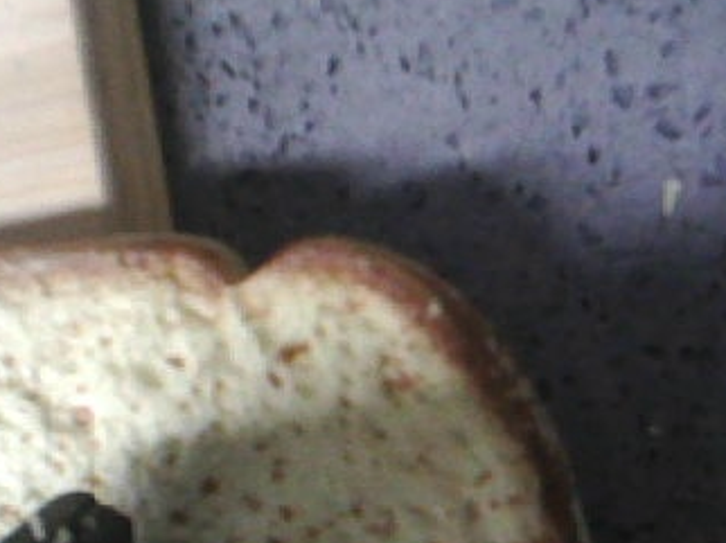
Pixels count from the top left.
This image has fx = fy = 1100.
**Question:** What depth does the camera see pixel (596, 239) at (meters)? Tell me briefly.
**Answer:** The z-distance from the camera to pixel (596, 239) is 0.143 m.

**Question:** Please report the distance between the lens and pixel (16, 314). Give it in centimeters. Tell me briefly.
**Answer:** From the lens, pixel (16, 314) is about 13.0 cm away.

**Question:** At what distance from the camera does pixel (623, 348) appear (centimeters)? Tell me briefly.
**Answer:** The z-distance from the camera to pixel (623, 348) is 14.2 cm.

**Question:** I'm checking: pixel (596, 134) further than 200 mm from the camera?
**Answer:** No

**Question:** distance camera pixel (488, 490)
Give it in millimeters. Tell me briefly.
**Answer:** Along the camera's viewing axis, pixel (488, 490) is 113 mm out.

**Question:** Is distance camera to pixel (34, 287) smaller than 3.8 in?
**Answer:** No

